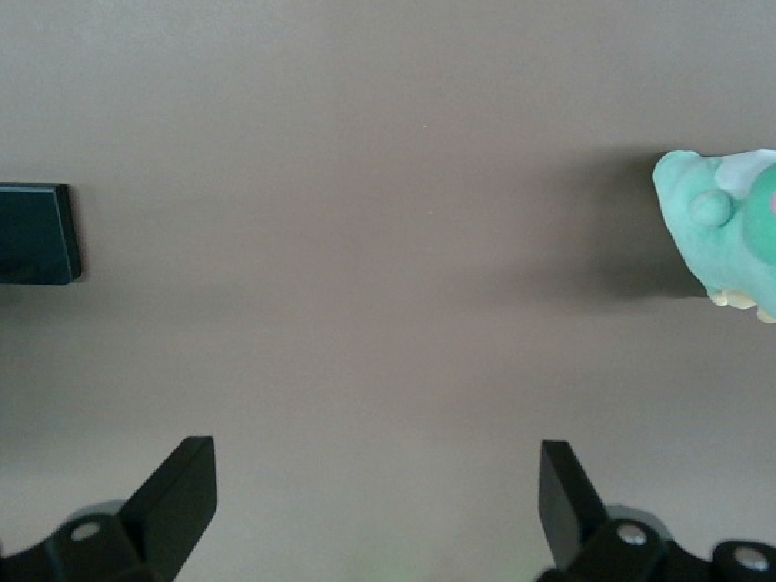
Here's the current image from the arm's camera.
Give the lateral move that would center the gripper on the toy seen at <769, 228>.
Roughly 8.3 in right.
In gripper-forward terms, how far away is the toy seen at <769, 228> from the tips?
6.1 in more.
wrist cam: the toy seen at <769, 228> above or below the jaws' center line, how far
2.2 in up.
